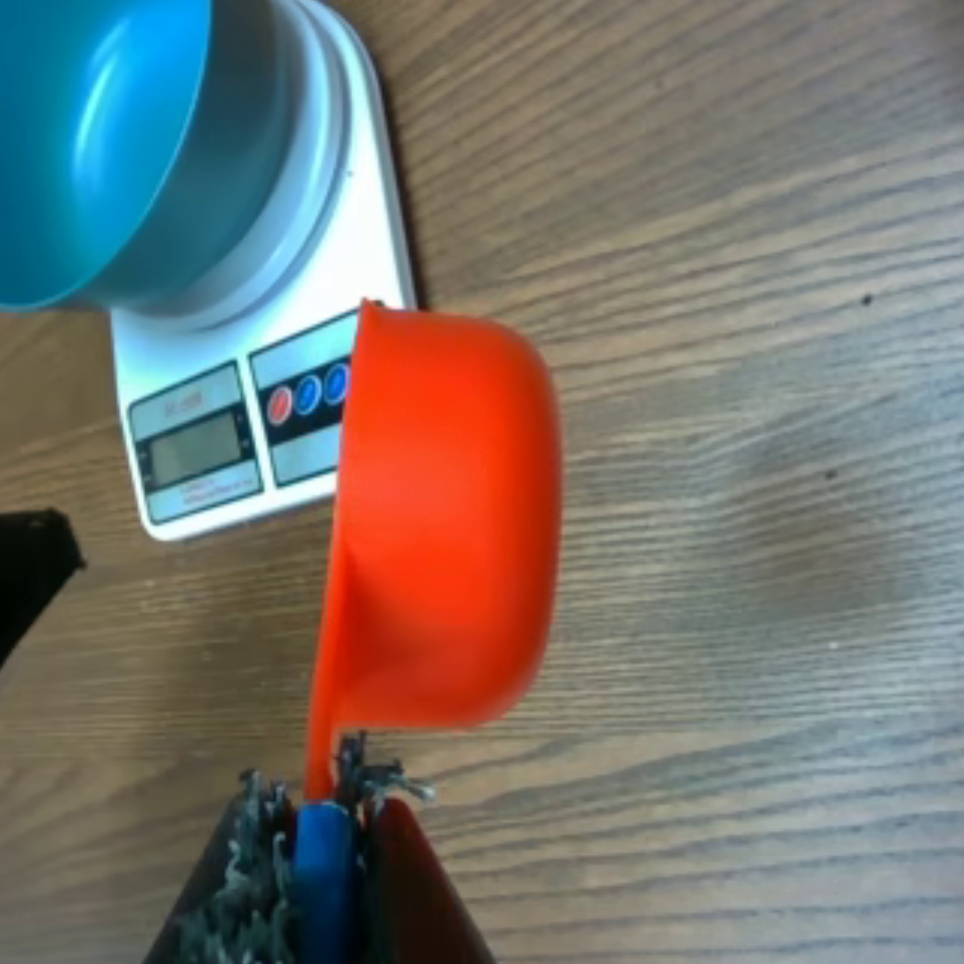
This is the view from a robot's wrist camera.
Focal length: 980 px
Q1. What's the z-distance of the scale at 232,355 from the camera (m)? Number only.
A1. 0.397

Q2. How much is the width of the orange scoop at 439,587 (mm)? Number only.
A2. 26

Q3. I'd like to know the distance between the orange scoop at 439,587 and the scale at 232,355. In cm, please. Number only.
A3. 30.1

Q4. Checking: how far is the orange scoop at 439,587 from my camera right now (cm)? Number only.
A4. 10.9

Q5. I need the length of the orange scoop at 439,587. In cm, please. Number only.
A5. 5.0

